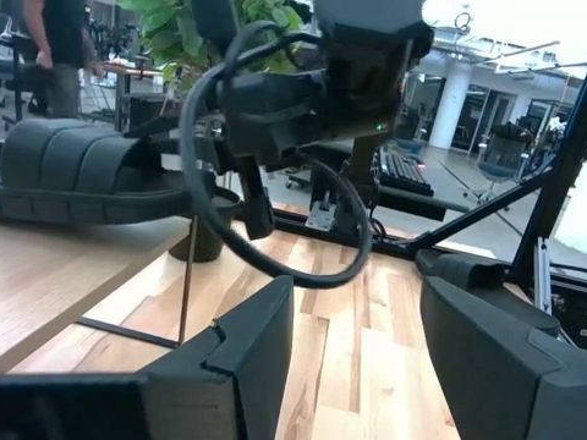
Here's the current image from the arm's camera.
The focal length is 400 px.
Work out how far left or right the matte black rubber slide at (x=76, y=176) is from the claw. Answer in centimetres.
left 19.8 centimetres

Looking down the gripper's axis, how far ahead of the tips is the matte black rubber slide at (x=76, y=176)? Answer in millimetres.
196 millimetres

